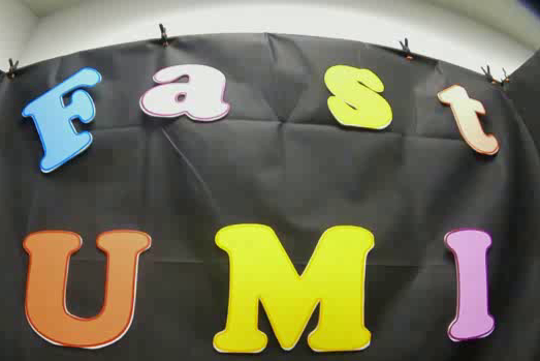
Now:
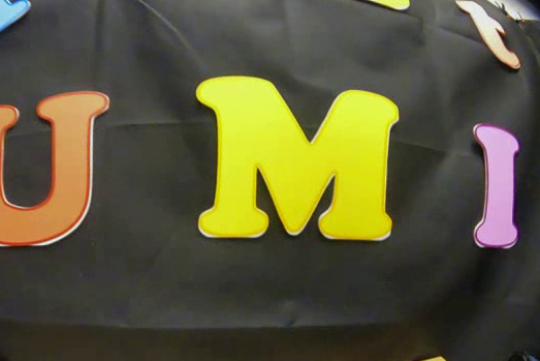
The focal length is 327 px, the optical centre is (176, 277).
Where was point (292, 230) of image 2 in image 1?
[286, 346]
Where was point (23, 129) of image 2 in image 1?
[84, 255]
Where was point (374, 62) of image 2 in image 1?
[355, 192]
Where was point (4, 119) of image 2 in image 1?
[70, 244]
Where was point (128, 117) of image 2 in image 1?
[164, 254]
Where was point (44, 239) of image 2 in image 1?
[94, 344]
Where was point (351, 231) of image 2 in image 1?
[335, 344]
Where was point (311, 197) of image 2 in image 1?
[301, 320]
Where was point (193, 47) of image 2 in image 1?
[213, 195]
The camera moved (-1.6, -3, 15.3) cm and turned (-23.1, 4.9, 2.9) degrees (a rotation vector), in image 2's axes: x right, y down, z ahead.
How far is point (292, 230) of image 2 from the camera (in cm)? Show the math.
Match in image 1: (286, 346)
Lens distortion: too large to triangulate
Depth: about 47.3 cm
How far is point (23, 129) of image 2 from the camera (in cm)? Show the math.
Match in image 1: (84, 255)
Lens distortion: too large to triangulate
Depth: about 41.7 cm
